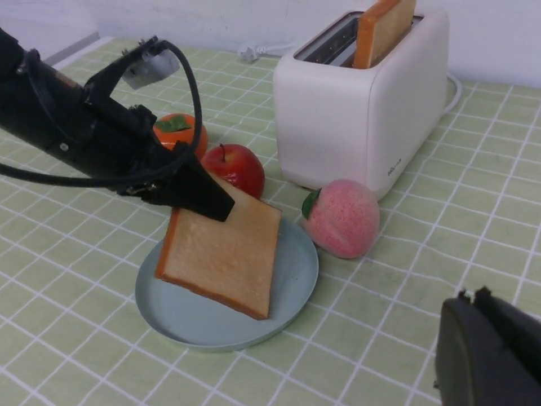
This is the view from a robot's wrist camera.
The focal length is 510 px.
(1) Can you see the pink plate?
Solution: nope
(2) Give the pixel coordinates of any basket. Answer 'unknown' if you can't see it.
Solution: unknown
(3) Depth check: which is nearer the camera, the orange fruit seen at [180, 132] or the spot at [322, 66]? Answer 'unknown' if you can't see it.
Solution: the spot at [322, 66]
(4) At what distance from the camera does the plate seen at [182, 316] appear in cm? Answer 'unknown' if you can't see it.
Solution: roughly 49.7cm
